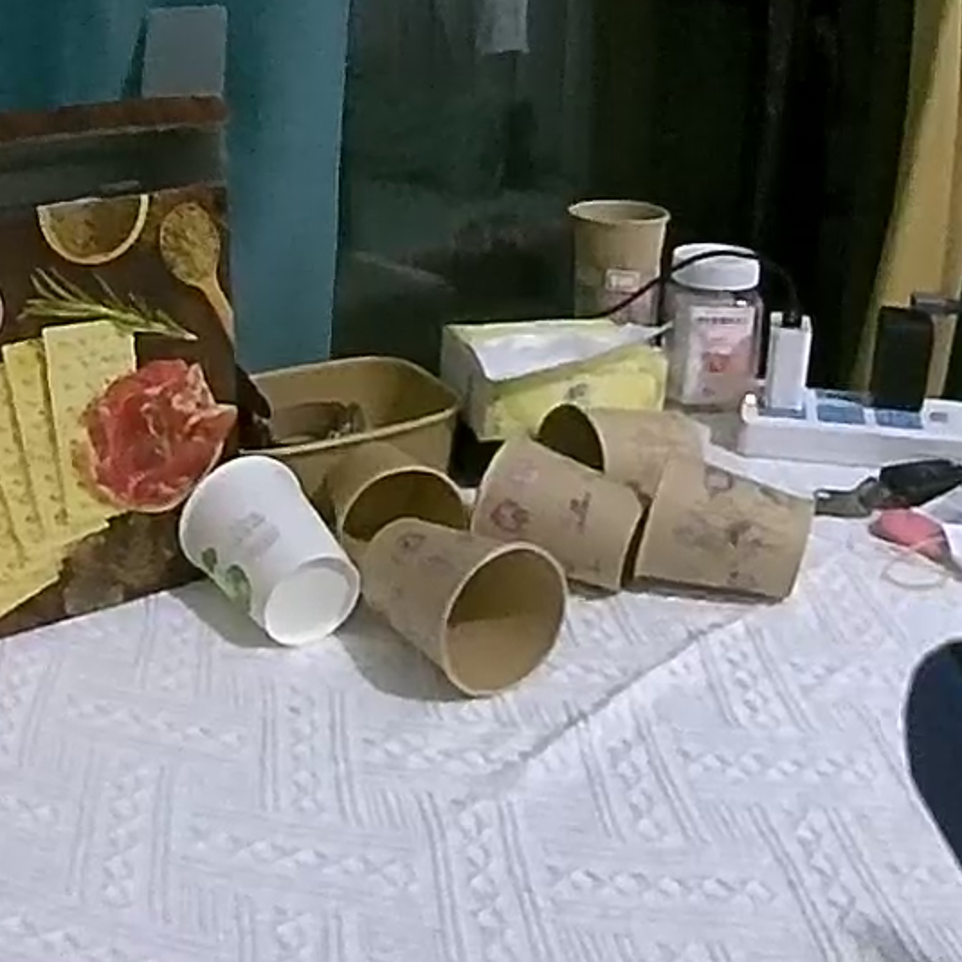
Question: Numbering the items starting from the image's right edge, which gets number 1, the brown cup at (472, 609) or the white cup at (263, 548)?
Answer: The brown cup.

Question: Putting the white cup at (263, 548) and the brown cup at (472, 609) in a lunchbox without changing their sideways order in the image, on which side does the white cup at (263, 548) end up: right or left?
Answer: Left.

